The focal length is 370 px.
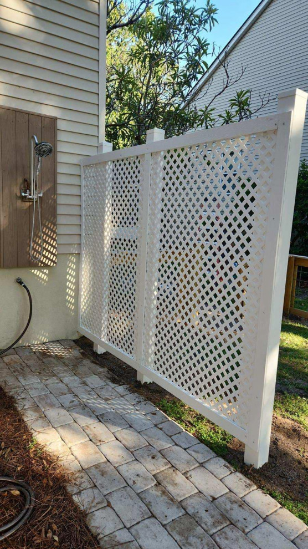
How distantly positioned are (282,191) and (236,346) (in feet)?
3.13

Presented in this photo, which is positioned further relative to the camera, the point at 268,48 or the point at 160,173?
the point at 268,48

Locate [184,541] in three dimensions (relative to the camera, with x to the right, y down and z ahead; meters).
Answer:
(0.14, 1.21, 1.66)

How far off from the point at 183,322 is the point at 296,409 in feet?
3.85

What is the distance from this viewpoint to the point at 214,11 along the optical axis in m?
5.72

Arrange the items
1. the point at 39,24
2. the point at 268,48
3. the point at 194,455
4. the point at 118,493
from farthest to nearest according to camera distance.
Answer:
the point at 268,48, the point at 39,24, the point at 194,455, the point at 118,493

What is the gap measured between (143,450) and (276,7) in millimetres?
11266

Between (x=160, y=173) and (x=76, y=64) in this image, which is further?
(x=76, y=64)

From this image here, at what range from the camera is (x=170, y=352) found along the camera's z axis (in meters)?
2.80

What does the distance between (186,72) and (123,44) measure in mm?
8018

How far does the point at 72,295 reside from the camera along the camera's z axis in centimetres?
420

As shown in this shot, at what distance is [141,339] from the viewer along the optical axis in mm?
3078

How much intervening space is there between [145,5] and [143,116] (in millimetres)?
2119

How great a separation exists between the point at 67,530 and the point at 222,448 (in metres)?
1.08

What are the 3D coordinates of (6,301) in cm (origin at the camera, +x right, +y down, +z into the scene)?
(-149, 28, 370)

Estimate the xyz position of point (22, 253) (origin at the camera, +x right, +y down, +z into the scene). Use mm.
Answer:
(-1319, -214, 3672)

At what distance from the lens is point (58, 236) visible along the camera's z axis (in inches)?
156

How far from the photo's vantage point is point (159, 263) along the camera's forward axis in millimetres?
2893

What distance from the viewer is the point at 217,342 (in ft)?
7.93

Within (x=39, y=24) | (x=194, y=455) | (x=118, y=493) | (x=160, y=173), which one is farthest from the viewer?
(x=39, y=24)

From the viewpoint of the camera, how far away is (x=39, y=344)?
401 centimetres

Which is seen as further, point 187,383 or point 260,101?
point 260,101

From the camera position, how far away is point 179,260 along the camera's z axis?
107 inches
